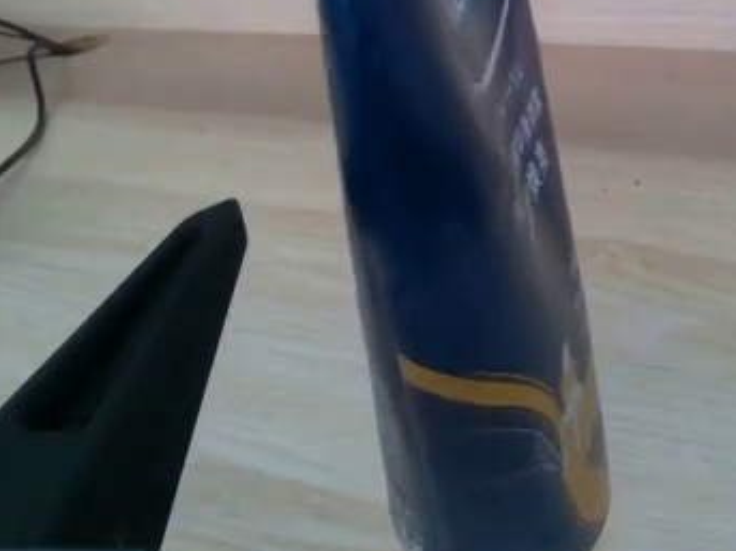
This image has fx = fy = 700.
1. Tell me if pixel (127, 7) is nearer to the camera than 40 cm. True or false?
False.
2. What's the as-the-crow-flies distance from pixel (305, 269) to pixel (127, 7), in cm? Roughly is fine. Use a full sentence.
A straight line from pixel (305, 269) to pixel (127, 7) would be 43 cm long.
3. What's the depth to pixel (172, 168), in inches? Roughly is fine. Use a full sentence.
In this image, the depth of pixel (172, 168) is roughly 17 in.
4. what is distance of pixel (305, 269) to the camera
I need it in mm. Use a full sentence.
The distance from the camera to pixel (305, 269) is 333 mm.
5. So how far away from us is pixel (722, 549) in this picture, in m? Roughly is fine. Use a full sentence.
From where the picture was taken, pixel (722, 549) is about 0.20 m away.
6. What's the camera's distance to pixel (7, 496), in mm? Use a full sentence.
Along the camera's viewing axis, pixel (7, 496) is 74 mm out.
